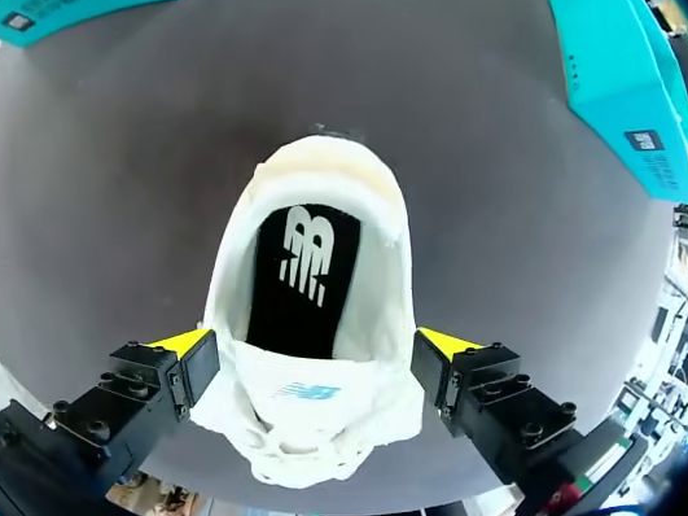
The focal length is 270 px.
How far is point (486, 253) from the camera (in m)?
0.199
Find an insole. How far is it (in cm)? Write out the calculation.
Location: (307, 244)
Edge pixels: (255, 270), (349, 288)
Size in pixels = √((349 − 255)² + (288 − 270)²) = 96 px
Physical size ≈ 5.7 cm
Depth = focal length × physical size ÷ size in pixels = 270 × 5.7 ÷ 96 = 16.0 cm
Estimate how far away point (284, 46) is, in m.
0.173
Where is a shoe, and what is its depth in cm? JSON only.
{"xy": [314, 291], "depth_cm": 16.1}
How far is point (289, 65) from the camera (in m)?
0.176
